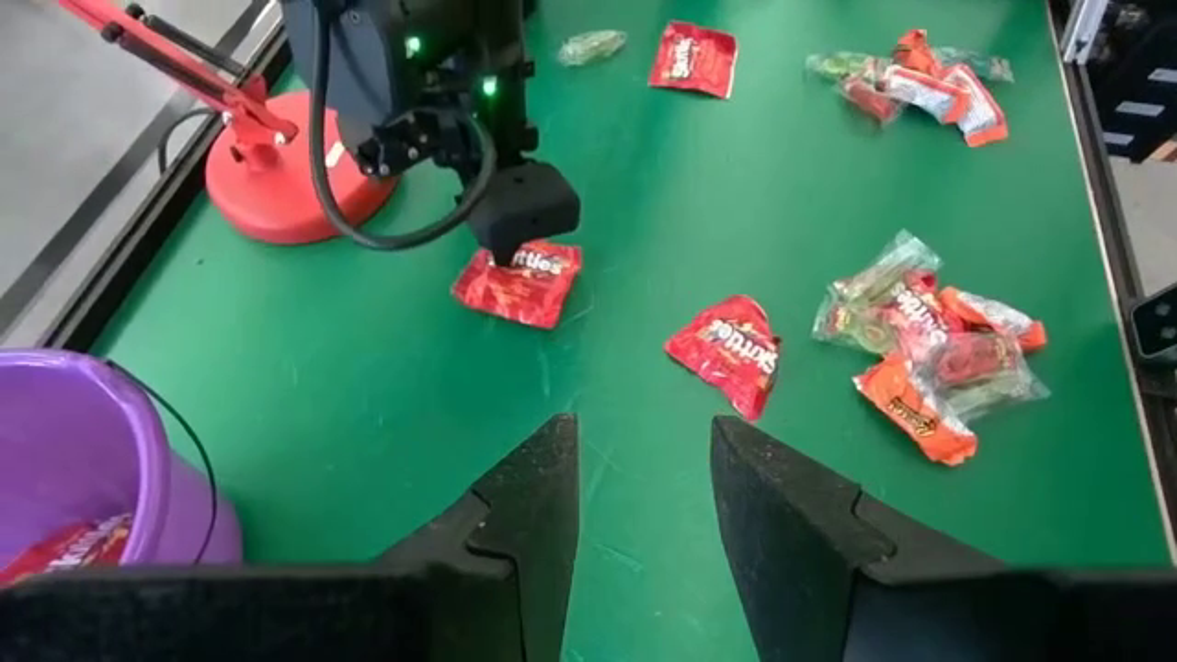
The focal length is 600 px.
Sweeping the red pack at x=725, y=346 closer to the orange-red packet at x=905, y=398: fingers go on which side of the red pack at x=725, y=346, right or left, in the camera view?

left

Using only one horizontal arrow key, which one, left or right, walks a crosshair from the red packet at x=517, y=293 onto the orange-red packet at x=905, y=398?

right

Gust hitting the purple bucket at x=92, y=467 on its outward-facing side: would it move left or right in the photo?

right

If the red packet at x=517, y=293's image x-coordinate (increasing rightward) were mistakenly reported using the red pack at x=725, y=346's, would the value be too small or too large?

too large

